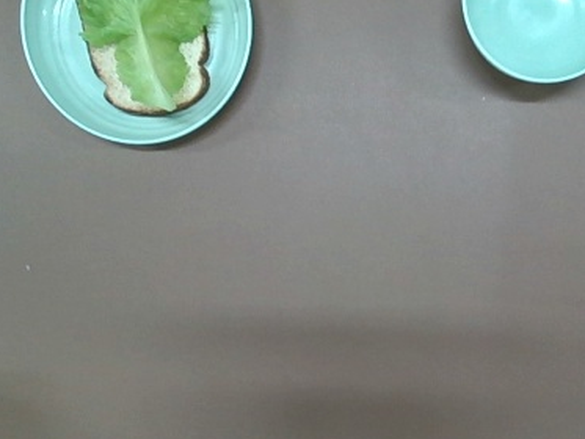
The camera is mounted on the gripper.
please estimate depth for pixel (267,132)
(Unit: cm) 55.9
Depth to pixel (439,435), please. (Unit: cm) 54.0
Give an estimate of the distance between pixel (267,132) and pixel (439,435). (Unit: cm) 31.9
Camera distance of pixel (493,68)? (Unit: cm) 52.7
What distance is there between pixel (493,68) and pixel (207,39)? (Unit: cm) 25.1
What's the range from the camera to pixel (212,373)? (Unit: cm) 57.2
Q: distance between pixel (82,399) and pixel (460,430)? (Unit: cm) 35.8
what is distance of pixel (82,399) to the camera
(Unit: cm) 59.4
